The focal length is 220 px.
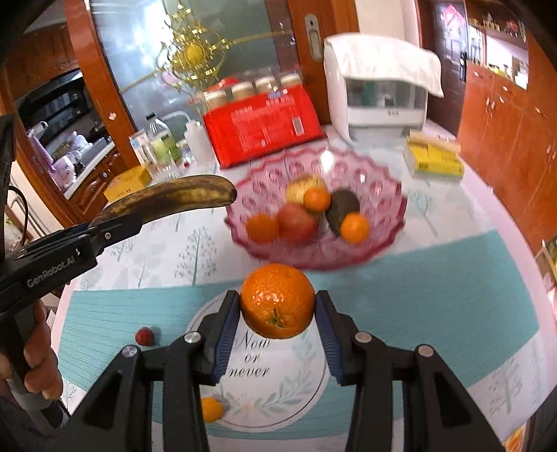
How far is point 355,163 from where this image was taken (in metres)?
0.376

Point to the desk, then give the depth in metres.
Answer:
[454,286], 0.237 metres

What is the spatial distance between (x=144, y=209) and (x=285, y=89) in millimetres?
474

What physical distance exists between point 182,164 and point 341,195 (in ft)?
1.725

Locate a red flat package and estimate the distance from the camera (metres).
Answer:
(262, 126), 0.493 metres

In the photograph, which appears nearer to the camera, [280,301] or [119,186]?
[280,301]

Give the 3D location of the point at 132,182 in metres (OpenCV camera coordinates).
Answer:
(-0.455, -0.144, 0.561)

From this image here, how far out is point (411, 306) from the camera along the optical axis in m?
0.238

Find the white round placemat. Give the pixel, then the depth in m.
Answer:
(262, 378), 0.214 m

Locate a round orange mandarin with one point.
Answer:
(278,305)

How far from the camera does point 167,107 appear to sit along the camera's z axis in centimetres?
59.2

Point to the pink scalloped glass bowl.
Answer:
(376, 193)

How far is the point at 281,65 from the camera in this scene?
1.779 ft

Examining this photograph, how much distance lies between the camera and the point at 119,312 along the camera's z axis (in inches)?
11.88

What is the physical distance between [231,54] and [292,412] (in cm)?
80.7

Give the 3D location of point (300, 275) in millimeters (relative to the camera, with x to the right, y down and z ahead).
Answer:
(12, 27, 115)

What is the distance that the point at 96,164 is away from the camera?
1166 millimetres

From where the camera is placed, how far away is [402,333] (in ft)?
0.717

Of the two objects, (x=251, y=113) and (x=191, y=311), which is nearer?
(x=191, y=311)

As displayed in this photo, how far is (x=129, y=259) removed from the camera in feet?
1.277

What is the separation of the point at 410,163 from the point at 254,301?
1.558 feet

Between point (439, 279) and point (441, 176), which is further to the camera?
point (441, 176)
